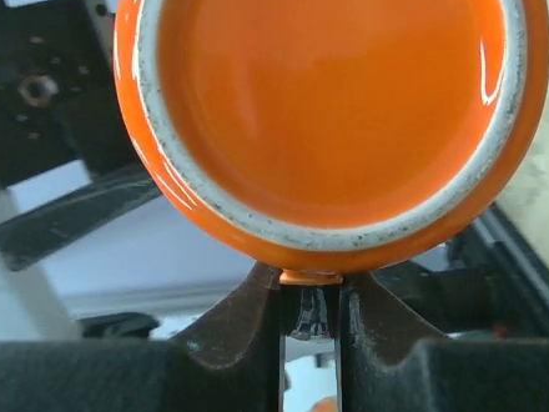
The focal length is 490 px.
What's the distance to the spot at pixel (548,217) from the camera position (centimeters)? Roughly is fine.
39 centimeters
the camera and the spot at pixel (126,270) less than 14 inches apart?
no
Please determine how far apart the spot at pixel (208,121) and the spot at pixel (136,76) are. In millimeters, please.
16 millimeters
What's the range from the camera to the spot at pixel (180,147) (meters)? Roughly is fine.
0.10 meters
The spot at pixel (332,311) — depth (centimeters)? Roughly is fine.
11 centimeters
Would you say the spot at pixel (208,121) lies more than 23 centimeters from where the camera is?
no
